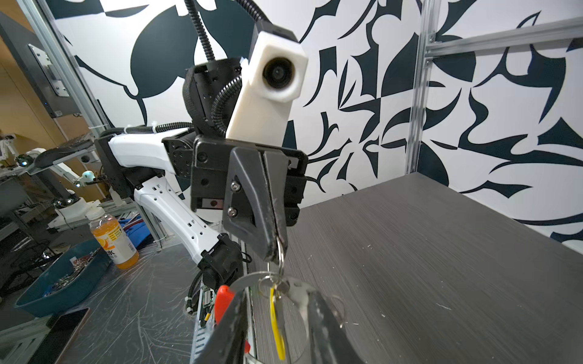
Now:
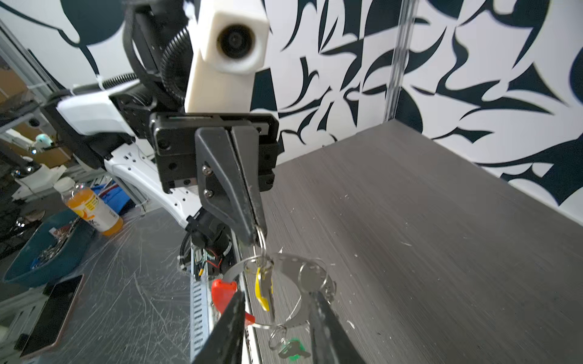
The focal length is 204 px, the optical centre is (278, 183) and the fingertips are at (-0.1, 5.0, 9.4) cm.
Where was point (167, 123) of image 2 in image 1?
[209, 139]
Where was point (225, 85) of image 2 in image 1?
[264, 114]
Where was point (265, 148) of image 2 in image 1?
[293, 180]
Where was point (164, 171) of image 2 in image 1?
[196, 185]
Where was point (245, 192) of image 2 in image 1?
[269, 203]
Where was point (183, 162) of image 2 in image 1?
[215, 179]
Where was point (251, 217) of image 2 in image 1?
[272, 226]
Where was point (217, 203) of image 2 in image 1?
[238, 223]
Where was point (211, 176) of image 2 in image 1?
[238, 192]
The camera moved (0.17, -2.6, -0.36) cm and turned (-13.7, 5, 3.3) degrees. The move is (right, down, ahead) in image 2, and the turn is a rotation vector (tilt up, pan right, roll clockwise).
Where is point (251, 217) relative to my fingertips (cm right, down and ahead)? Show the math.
In image 1: (272, 226)
Lens distortion: small
With the camera's turn undone = (272, 226) rotated by (13.7, -5, -3.3) degrees = (255, 177)
Parallax in y = 177 - 217 = -40 px
Pixels from centre = 177 - 183 = -6 px
Depth = (focal length × move down - pixels from centre × move ahead) / parallax = (204 × (-2.6) - (-6) × (-0.36)) / (-40) = (-530.4 - 2.16) / (-40) = -532.56 / (-40) = 13.3 cm
Right of the camera = (x - centre x) × depth / focal length = (251 - 278) × 13.3 / 204 = -1.8 cm
Down from the camera = (y - centre y) × depth / focal length = (217 - 183) × 13.3 / 204 = 2.2 cm
From the fingertips = (right, down, depth) - fingertips = (-1.8, 2.2, 13.3) - (-0.1, 5.0, 9.4) = (-1.7, -2.8, 3.9) cm
Would the fingertips close on that exact spot? no
